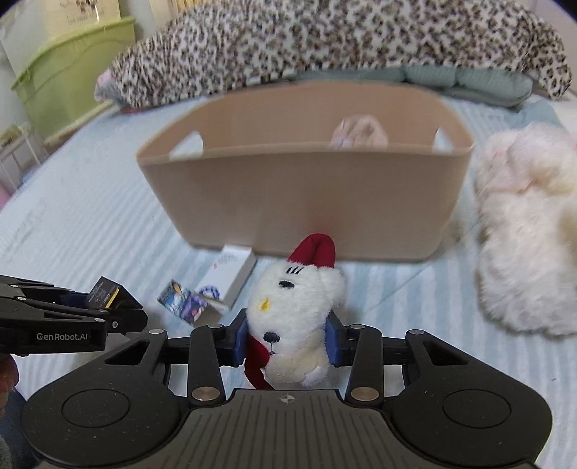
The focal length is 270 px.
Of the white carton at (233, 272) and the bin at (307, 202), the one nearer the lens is the bin.
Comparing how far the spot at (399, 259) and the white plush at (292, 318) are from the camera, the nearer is the white plush at (292, 318).
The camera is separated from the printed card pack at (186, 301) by 8.0 inches.
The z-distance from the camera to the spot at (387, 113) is 11.3 inches.
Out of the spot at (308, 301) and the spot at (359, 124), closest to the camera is the spot at (308, 301).
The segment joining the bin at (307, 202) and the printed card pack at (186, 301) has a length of 4.8 inches.
